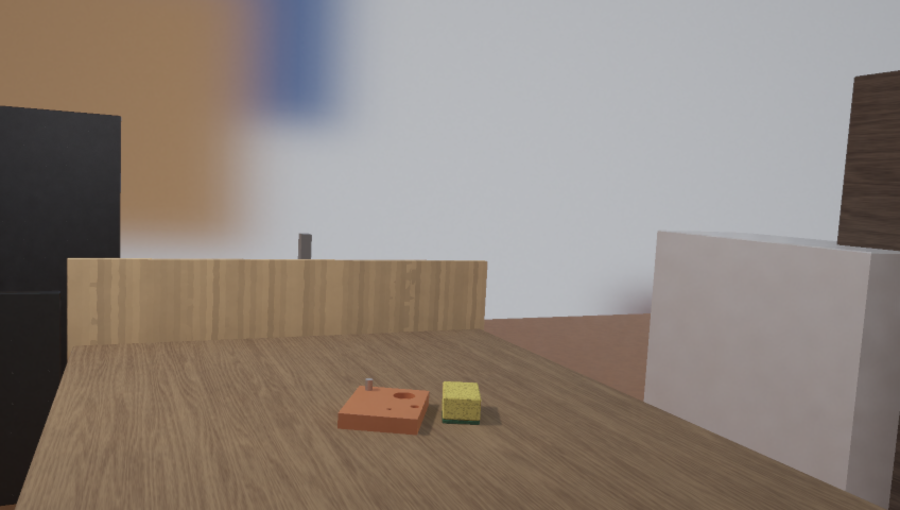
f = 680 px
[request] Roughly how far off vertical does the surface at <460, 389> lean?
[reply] 90°
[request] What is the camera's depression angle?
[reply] 5°
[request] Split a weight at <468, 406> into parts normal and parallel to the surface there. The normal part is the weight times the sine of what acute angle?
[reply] 0°
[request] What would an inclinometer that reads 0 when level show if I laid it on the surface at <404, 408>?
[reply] 0°
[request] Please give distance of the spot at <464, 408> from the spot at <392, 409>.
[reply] 0.106 m
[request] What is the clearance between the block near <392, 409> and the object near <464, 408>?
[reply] 0.021 m
